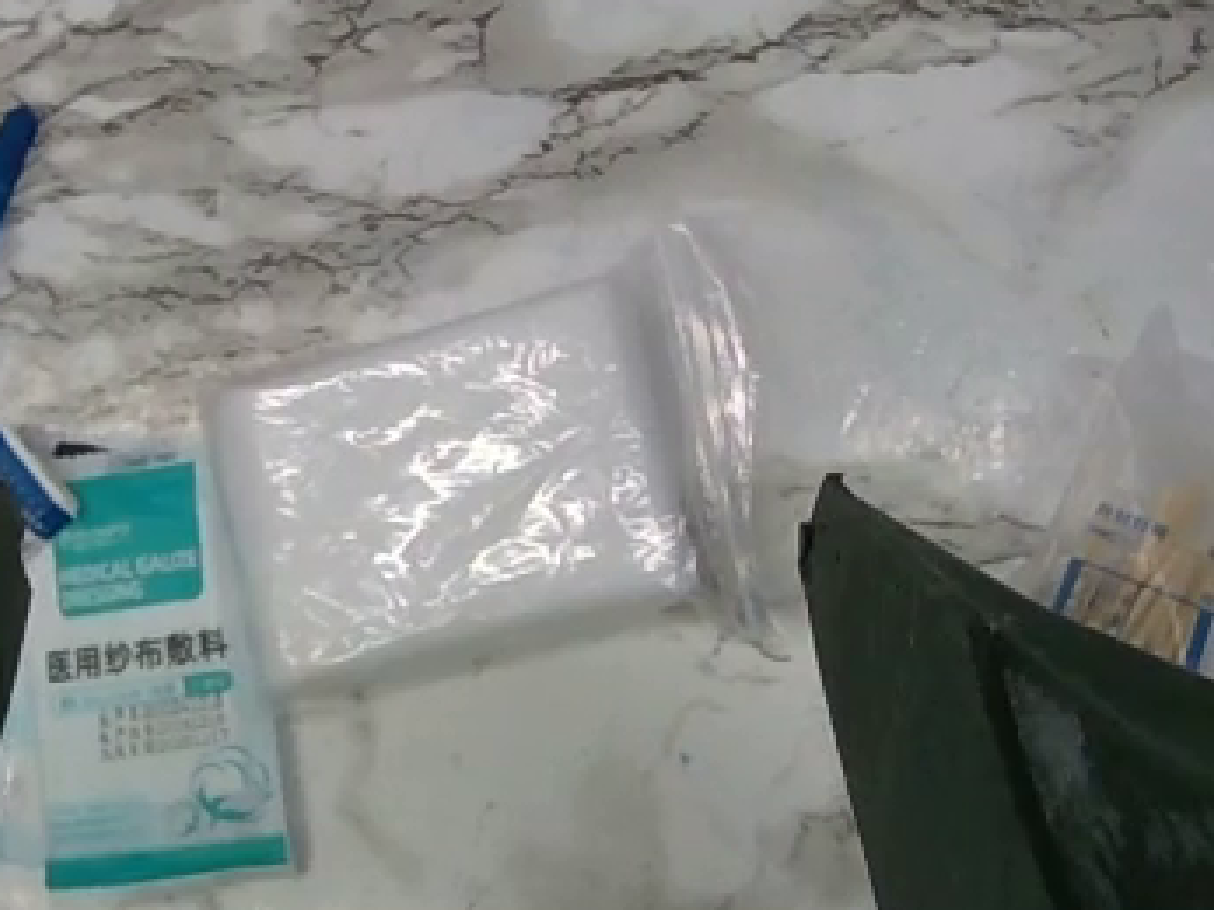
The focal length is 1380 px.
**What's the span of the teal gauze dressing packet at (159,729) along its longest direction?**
Roughly 9.5 cm.

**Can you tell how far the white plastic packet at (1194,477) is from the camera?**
Roughly 27.8 cm.

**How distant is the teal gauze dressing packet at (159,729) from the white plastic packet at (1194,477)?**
Roughly 22.7 cm.

